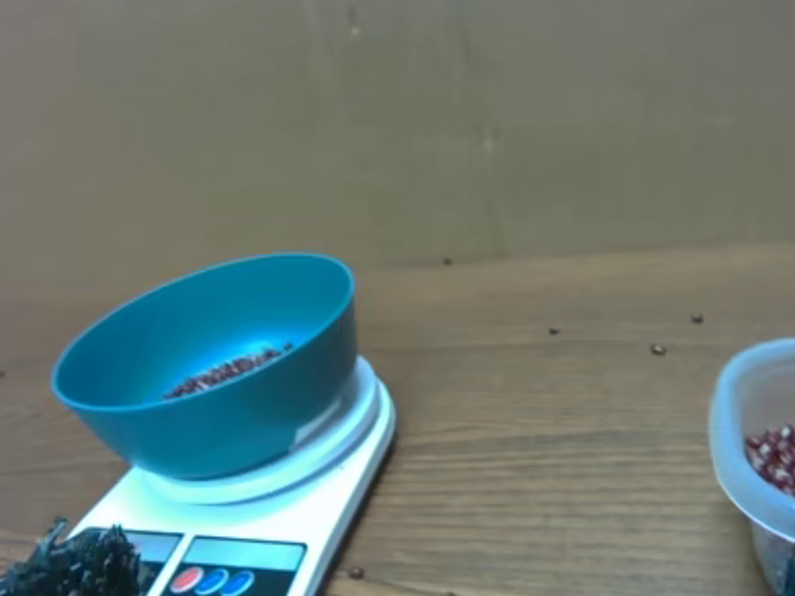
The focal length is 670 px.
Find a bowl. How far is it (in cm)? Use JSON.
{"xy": [257, 304], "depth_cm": 44.9}
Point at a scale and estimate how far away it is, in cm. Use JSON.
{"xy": [238, 535], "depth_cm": 33.4}
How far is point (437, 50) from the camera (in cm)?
55.1
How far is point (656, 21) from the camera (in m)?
0.496
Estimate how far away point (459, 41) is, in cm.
54.3
